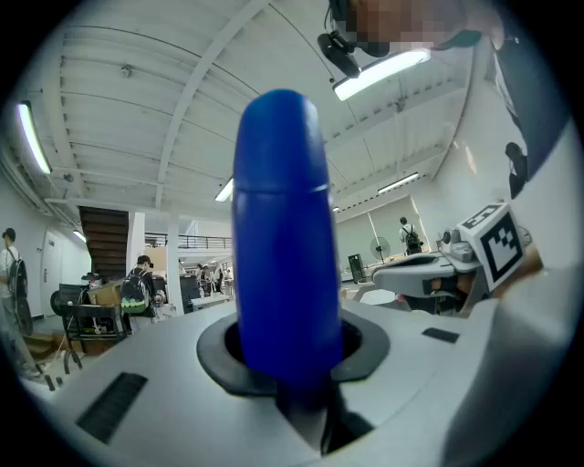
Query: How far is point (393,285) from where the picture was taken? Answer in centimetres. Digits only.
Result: 13.8
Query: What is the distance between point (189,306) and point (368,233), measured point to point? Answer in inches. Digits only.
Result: 234.7
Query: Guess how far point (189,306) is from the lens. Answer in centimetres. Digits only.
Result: 231.4
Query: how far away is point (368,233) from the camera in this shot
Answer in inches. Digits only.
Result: 193.4
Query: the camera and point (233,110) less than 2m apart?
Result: yes
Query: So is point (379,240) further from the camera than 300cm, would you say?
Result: yes
